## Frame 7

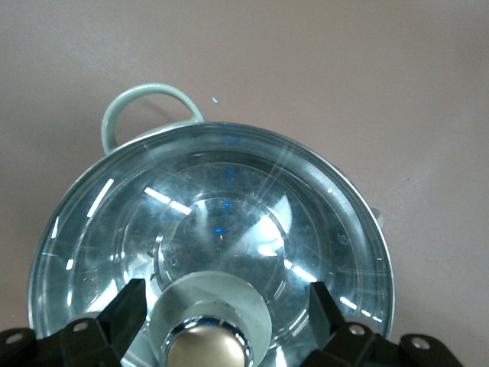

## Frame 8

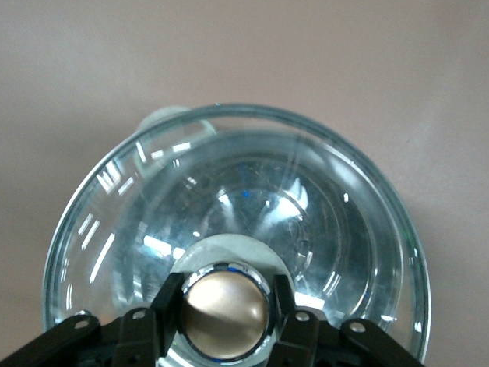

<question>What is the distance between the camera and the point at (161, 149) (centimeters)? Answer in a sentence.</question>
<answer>The estimated depth of the point at (161, 149) from the camera is 22.7 cm.</answer>
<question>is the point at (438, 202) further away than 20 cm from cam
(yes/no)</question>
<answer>Yes</answer>
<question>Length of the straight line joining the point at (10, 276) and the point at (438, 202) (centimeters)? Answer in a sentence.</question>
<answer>The point at (10, 276) and the point at (438, 202) sit about 54.7 cm from each other.</answer>
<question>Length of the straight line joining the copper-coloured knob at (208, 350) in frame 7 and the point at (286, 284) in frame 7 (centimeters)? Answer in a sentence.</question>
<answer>The straight-line distance between the copper-coloured knob at (208, 350) in frame 7 and the point at (286, 284) in frame 7 is 17.8 cm.</answer>
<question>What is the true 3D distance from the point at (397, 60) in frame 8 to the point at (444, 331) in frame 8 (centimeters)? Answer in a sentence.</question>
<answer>The vector from the point at (397, 60) in frame 8 to the point at (444, 331) in frame 8 has a length of 34.9 cm.</answer>
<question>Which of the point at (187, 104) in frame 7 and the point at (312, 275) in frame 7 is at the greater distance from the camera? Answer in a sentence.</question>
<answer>Between the point at (187, 104) in frame 7 and the point at (312, 275) in frame 7, the greater distance from the camera belongs to the point at (312, 275) in frame 7.</answer>
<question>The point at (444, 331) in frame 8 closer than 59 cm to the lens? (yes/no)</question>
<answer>Yes</answer>
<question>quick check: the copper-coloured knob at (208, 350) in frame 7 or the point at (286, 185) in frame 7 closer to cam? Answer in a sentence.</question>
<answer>Looking at the copper-coloured knob at (208, 350) in frame 7 and the point at (286, 185) in frame 7, the camera sits closer to the copper-coloured knob at (208, 350) in frame 7.</answer>
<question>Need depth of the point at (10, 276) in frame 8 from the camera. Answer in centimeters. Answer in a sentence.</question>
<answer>The distance from the camera to the point at (10, 276) in frame 8 is 38.2 cm.</answer>
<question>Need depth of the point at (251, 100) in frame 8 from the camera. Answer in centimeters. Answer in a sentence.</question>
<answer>The point at (251, 100) in frame 8 lies at roughly 35.7 cm from the camera.</answer>
